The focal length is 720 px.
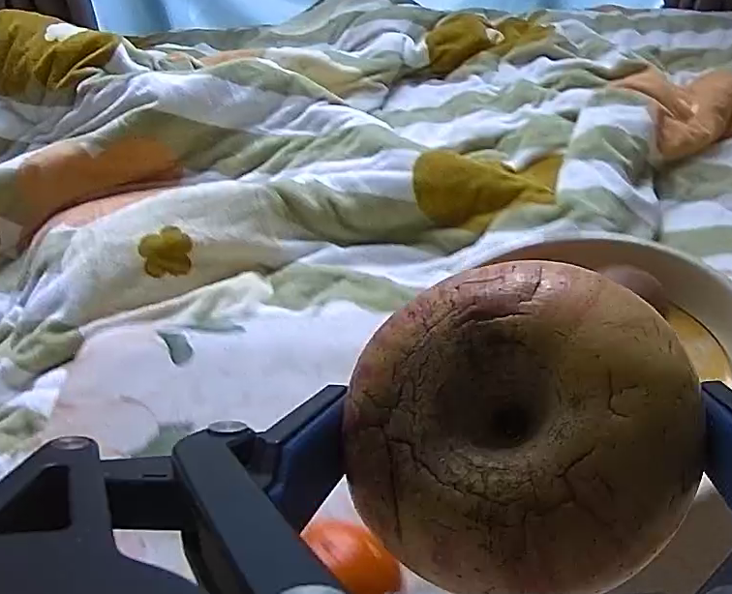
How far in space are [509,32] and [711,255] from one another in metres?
0.652

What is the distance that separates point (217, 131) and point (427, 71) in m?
0.370

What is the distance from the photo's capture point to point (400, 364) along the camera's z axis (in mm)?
126

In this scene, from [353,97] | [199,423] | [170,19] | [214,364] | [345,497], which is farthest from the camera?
[170,19]

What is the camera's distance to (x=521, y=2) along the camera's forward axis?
4.745 ft

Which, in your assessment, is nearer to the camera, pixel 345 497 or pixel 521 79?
pixel 345 497

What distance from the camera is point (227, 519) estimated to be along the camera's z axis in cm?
8.4

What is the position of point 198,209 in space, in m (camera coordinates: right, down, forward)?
(-0.196, -0.097, 0.821)

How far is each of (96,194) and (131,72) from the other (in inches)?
7.70

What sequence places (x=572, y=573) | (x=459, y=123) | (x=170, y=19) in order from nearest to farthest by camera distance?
(x=572, y=573) → (x=459, y=123) → (x=170, y=19)

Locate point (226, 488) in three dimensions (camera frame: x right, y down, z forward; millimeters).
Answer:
(-19, 25, 93)

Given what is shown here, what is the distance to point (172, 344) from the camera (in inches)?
17.90

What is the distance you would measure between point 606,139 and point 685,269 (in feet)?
1.460

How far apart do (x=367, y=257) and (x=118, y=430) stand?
1.386 feet

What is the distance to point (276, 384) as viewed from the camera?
41.5cm

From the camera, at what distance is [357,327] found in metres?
0.446

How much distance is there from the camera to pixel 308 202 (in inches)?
32.14

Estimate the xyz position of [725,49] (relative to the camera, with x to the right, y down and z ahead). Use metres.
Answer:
(0.580, -0.407, 1.030)

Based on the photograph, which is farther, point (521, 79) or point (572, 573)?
point (521, 79)

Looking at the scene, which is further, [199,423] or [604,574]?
[199,423]

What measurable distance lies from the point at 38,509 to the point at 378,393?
0.201 ft

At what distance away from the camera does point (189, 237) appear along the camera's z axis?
2.621 ft

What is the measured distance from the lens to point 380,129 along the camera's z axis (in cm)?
89.7
